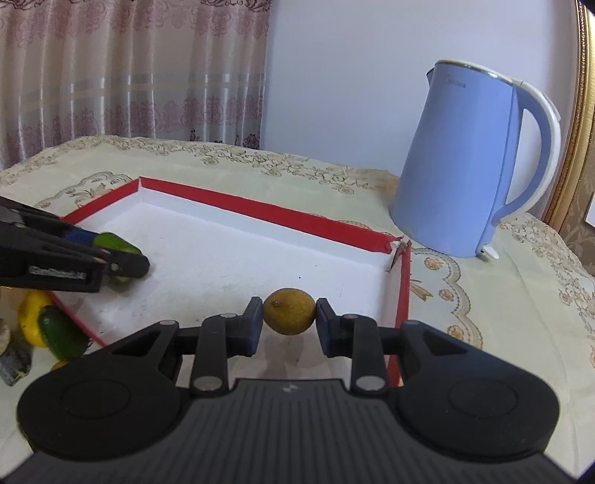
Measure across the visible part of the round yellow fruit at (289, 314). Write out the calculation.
True size ≈ 2.4 cm
Edge pixels: (289, 287), (289, 336)
Size in the image = 336 − 287 = 49 px
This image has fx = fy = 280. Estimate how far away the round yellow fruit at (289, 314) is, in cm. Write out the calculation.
Distance = focal length × true size / size in the image = 280 × 2.4 / 49 = 13.7 cm
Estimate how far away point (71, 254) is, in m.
0.113
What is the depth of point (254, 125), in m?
1.281
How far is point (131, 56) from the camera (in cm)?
73.4
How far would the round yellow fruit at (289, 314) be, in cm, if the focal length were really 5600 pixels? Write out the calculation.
Distance = focal length × true size / size in the image = 5600 × 2.4 / 49 = 274.3 cm
